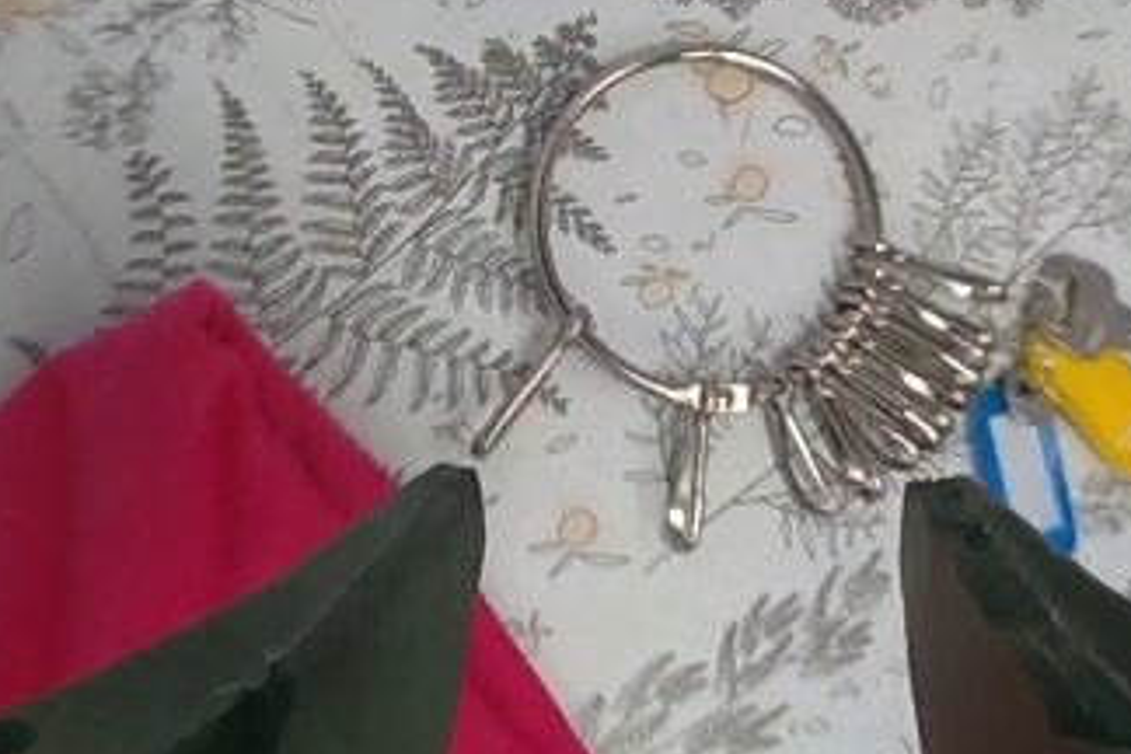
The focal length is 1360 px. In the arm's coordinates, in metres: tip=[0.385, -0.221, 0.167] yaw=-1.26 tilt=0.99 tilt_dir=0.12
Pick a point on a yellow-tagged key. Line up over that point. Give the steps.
Yellow-tagged key: at (1101, 392)
Spot straight below the gripper: (495, 477)
Gap right in the image ≈ 0.145 m
Gap up in the image ≈ 0.021 m
Image right, in the arm's axes = (cos(yaw), sin(yaw)) = (cos(-1.26), sin(-1.26)) = (0.306, -0.952)
Image up, in the arm's axes = (-sin(yaw), cos(yaw)) = (0.952, 0.306)
Move = gap right · image right + gap up · image up = 0.145 · (0.306, -0.952) + 0.021 · (0.952, 0.306) = (0.064, -0.132) m
Goal = tip + move = (0.385, -0.221) + (0.064, -0.132) = (0.449, -0.353) m
Length of the move = √(0.064² + (-0.132)²) = 0.147 m
Lined up before the move (within 0.02 m)? 0.147 ≥ 0.02, so no
